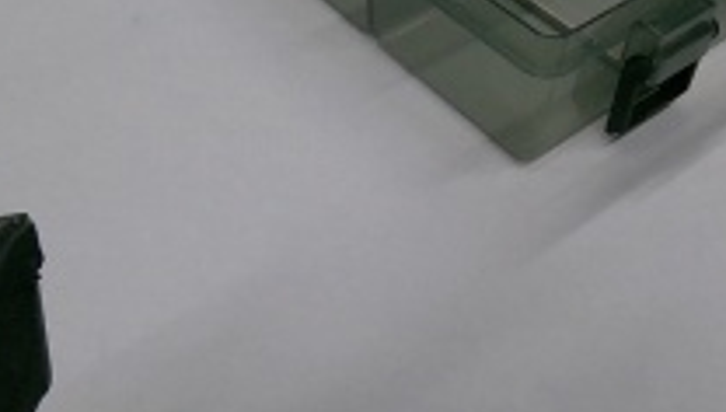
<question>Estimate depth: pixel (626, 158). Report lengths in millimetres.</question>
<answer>Estimated at 194 mm.</answer>
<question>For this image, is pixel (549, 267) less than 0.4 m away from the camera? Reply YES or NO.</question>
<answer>YES</answer>
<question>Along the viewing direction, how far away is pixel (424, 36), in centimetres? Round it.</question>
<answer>Pixel (424, 36) sits about 20 cm away.</answer>
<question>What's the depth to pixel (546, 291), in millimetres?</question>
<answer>170 mm.</answer>
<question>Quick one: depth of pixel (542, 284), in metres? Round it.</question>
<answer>That's 0.17 m.</answer>
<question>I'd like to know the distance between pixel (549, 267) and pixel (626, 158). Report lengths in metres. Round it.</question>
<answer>About 0.04 m, straight-line.</answer>
